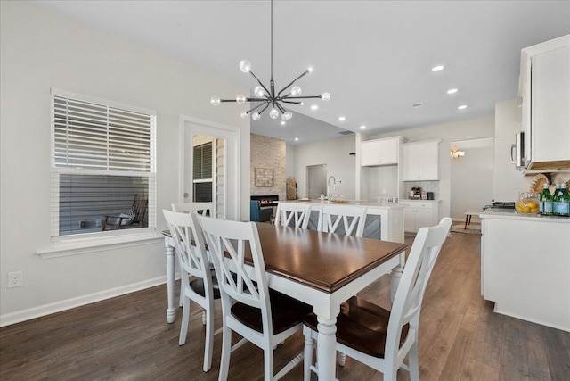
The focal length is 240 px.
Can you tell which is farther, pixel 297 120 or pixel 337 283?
pixel 297 120

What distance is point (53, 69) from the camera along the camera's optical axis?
220 centimetres

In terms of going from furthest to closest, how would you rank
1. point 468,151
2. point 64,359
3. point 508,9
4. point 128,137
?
point 468,151 > point 128,137 > point 508,9 > point 64,359

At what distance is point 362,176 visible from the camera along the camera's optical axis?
6621 millimetres

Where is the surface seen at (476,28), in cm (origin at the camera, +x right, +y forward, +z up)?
(184, 233, 156)

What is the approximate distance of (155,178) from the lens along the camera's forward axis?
2840 mm

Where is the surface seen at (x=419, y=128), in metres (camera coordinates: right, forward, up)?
(3.41, 6.13, 1.55)

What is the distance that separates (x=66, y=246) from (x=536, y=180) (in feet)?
17.8

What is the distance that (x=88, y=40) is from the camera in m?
2.39

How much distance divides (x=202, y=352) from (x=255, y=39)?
9.30 feet

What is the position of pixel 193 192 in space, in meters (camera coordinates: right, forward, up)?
(-1.26, 3.34, -0.02)

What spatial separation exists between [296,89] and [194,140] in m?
1.82

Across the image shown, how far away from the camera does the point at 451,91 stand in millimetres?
3844

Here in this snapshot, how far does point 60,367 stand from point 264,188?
666 cm

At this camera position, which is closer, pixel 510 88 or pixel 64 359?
pixel 64 359

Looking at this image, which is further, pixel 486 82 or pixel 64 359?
pixel 486 82

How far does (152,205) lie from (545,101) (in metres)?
3.81

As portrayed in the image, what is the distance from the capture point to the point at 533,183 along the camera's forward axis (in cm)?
323

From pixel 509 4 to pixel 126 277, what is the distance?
4417 millimetres

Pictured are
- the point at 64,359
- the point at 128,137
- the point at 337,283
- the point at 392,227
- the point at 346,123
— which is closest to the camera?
the point at 337,283

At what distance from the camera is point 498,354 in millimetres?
1642

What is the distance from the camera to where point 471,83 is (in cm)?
356

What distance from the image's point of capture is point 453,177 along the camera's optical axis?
327 inches
